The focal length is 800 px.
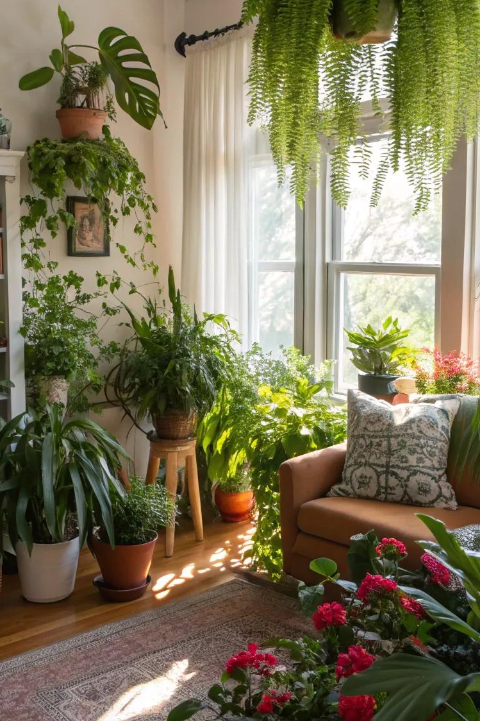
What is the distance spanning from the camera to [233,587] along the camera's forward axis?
353 cm

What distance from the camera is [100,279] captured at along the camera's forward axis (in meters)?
4.34

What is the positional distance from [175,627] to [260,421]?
1009mm

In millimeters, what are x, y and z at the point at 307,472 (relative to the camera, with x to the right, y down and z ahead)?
(275, 458, 3259)

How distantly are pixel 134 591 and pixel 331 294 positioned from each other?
1.81m

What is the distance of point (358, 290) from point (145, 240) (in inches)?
51.9

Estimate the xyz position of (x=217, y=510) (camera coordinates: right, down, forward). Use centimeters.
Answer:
(-13, 85, 451)

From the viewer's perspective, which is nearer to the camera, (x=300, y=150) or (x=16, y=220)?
(x=300, y=150)

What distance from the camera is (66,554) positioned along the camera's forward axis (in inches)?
133

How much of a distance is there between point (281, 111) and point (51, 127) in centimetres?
290

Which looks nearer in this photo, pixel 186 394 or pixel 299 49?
pixel 299 49

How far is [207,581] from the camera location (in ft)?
11.9

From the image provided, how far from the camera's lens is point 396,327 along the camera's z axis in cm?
366

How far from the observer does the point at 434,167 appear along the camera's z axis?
1.60 m

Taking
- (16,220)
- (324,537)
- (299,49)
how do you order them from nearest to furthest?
(299,49) → (324,537) → (16,220)

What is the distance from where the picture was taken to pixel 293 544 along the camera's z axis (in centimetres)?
325

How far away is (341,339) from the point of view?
13.8 ft

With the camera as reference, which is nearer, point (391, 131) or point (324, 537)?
point (391, 131)

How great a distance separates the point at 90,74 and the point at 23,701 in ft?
9.56

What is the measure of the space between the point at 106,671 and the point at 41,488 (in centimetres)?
78

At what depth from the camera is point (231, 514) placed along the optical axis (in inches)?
176

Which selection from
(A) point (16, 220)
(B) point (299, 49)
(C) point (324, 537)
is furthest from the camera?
(A) point (16, 220)

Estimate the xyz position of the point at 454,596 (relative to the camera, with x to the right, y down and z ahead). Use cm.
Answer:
(43, 48, 161)
